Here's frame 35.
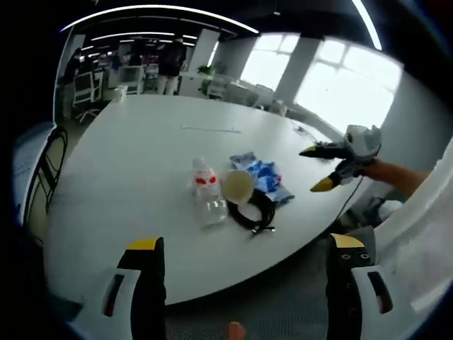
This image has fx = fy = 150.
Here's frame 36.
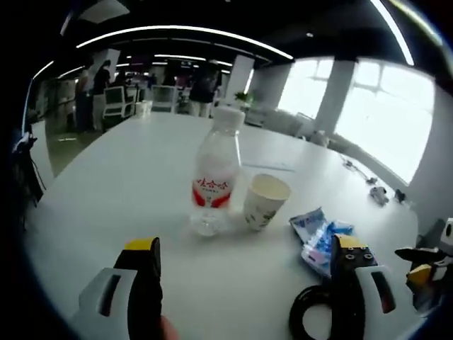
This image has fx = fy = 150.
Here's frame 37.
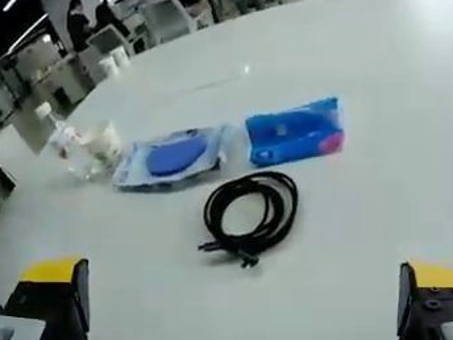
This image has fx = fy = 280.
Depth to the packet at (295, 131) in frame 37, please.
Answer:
Around 372 millimetres.
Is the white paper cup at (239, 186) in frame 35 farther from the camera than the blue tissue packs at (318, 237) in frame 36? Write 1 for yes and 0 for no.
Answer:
1
